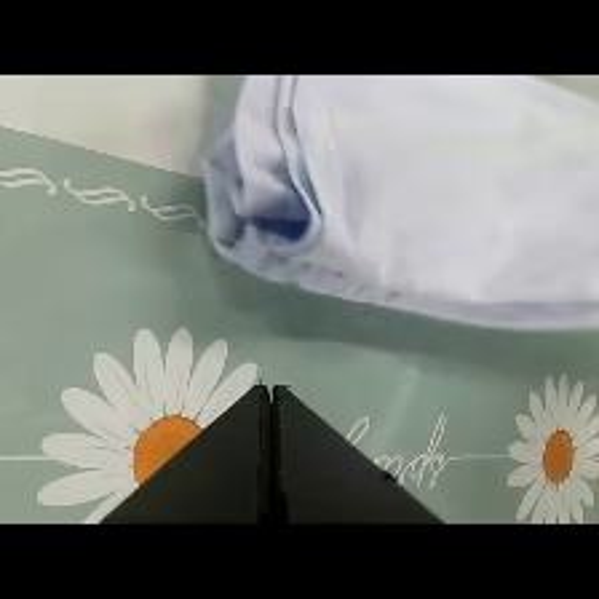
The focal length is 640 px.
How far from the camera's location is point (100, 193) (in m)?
0.28

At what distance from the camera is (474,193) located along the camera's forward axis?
421 millimetres

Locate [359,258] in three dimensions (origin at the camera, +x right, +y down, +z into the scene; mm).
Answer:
(45, -29, 361)

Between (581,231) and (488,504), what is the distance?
0.22 meters

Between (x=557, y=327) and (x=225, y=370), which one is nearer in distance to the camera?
(x=225, y=370)

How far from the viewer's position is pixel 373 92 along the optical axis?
374 mm

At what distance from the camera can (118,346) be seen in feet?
0.94

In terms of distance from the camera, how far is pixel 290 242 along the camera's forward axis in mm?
326

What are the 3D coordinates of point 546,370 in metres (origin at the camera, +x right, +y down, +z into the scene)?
(0.195, 0.044, 0.467)

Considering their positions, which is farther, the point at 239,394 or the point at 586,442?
the point at 586,442

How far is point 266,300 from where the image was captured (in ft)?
1.09

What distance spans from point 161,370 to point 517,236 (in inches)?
10.83

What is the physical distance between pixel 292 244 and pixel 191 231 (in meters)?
0.05

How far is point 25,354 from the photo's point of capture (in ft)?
0.87

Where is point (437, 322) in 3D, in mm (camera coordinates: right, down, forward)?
(99, 8, 404)

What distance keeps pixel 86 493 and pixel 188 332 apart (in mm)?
85

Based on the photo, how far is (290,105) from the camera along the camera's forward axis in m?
0.34

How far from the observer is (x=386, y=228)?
37.6 centimetres

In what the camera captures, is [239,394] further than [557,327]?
No

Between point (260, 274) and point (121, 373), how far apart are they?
0.288ft

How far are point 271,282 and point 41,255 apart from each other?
116 millimetres
